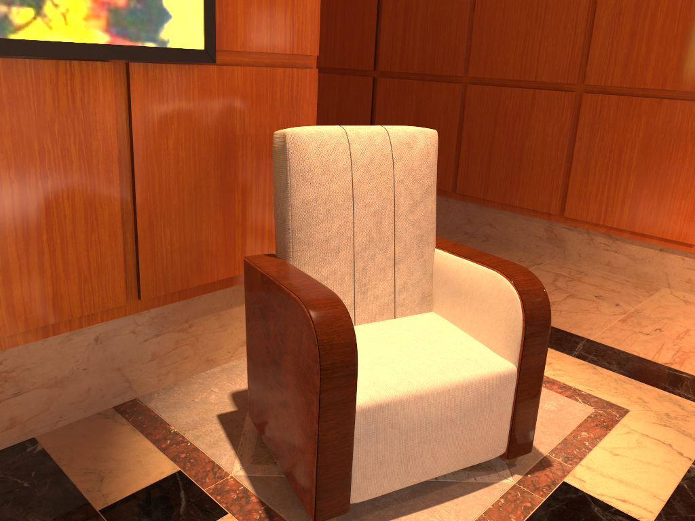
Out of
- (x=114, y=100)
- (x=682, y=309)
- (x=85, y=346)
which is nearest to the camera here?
(x=114, y=100)

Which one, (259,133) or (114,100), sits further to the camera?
(259,133)

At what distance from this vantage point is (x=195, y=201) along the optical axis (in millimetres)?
2035

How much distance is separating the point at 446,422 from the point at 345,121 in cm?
359

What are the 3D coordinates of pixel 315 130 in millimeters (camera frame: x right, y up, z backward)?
(-95, 311, -1766)

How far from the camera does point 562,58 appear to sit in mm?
3581

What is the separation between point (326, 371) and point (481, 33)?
3150 millimetres

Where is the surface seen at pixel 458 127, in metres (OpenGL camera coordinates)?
(0.77, 0.76, -4.19)

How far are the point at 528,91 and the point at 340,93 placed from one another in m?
1.65

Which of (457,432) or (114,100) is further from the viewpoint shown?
(114,100)

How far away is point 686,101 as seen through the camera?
3171 mm

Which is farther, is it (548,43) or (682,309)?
(548,43)

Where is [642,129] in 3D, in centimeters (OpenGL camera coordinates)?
(164, 59, -334)

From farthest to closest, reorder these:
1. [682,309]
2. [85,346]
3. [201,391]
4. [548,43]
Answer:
1. [548,43]
2. [682,309]
3. [201,391]
4. [85,346]

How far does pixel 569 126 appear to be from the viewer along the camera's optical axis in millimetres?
3626

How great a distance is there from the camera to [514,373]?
1706mm

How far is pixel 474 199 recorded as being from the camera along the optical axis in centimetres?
420

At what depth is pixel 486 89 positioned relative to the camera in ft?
13.0

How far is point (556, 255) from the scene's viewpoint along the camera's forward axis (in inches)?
153

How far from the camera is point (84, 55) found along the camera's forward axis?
160 centimetres

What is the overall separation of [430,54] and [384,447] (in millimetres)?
3279

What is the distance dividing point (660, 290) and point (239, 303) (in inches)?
95.7

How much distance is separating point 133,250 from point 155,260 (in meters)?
0.08
